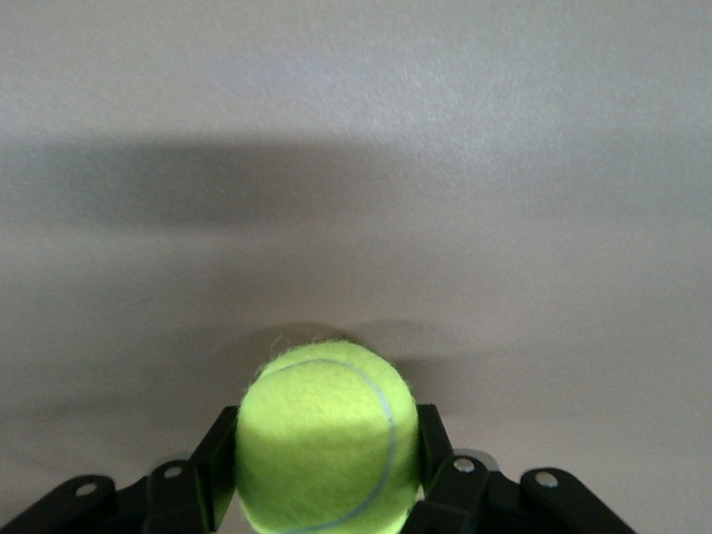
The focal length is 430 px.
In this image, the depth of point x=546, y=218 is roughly 16.2 centimetres.
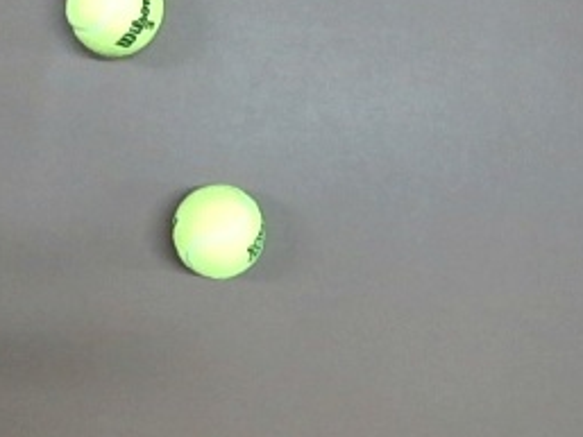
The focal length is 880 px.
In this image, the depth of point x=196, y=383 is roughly 68.4 centimetres.
